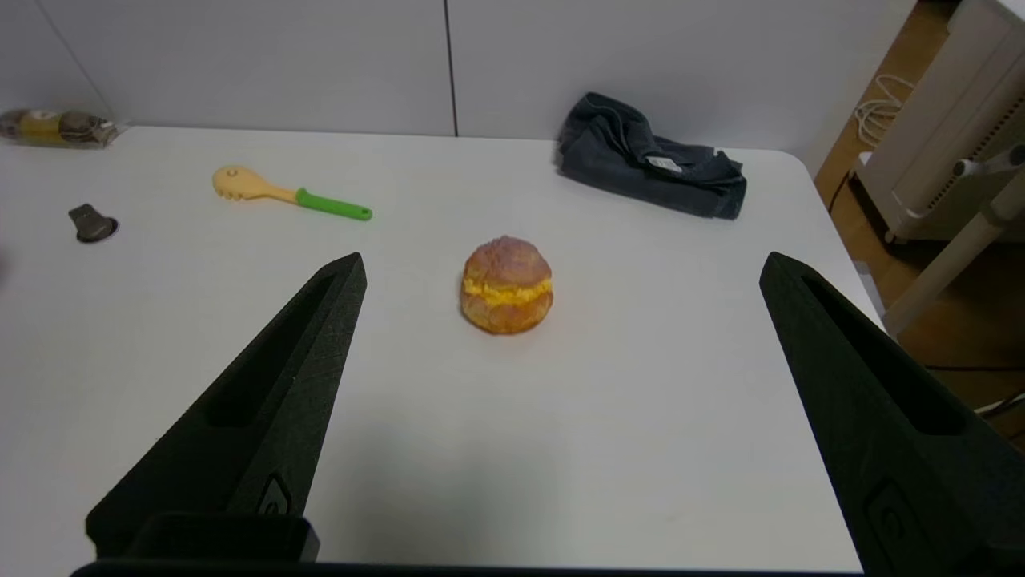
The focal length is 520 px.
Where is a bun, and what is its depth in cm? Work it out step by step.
Location: (507, 273)
Endpoints: (506, 236), (506, 333)
Apparent size = 333 - 236 = 97 px
True size ≈ 7.6 cm
Distance from the camera = focal length · true size / apparent size = 520 · 7.6 / 97 = 40.7 cm
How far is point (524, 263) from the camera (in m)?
0.398
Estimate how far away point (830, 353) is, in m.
0.099
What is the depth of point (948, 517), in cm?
6.9
